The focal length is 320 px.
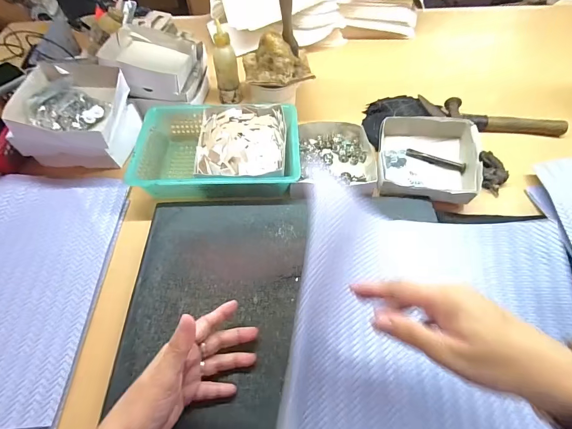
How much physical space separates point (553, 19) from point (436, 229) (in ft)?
2.842

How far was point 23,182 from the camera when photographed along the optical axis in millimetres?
493

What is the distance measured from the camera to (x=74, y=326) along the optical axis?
0.381 meters

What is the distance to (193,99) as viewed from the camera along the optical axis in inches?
23.40

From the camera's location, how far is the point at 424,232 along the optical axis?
439 millimetres

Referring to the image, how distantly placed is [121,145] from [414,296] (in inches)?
19.68

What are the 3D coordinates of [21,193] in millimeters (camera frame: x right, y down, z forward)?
(-390, -31, 479)

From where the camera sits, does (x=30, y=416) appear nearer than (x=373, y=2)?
Yes

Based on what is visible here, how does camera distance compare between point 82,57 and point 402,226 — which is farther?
point 82,57

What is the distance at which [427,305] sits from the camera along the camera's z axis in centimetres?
24.7

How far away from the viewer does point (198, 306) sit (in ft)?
1.273

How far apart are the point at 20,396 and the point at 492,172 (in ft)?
2.192

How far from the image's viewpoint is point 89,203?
47.7cm

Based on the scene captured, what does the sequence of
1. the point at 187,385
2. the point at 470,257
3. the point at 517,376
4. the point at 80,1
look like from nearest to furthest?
the point at 517,376
the point at 187,385
the point at 470,257
the point at 80,1

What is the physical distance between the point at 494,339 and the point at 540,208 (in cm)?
36.2

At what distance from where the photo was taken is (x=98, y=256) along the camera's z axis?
434 mm

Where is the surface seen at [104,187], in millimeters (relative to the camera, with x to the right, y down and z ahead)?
(-281, -41, 502)

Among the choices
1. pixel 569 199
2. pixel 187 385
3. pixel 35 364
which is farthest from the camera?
pixel 569 199

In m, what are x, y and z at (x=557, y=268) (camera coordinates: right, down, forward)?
(0.320, 0.063, 0.383)

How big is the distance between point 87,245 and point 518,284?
1.830 feet

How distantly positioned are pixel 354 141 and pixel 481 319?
388mm

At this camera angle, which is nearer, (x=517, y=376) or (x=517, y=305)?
(x=517, y=376)

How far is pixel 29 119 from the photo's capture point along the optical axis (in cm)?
46.4
